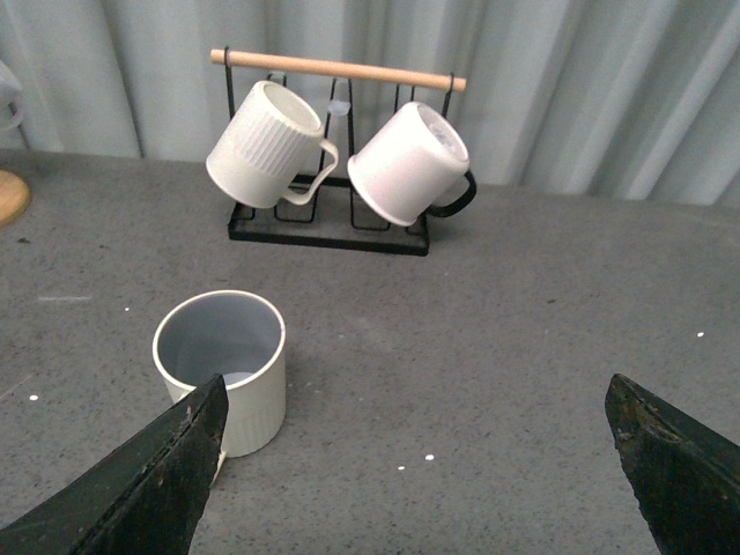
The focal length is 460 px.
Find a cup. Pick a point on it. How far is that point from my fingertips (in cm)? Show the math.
Where the fingertips would meet: pixel (406, 386), depth ≈ 10.0 cm
Cup: pixel (273, 132), depth ≈ 40.6 cm
Ahead = object depth - fingertip depth = 40.6 - 10.0 = 30.6 cm
Right of the fingertips ≈ -9.4 cm
Down from the fingertips ≈ -15.6 cm
Straight-line distance = √(ahead² + right² + down²) = √(30.6² + (-9.4)² + (-15.6)²) = 35.6 cm
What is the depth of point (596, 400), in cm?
40.4
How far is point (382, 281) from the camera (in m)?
0.489
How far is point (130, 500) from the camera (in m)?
0.065
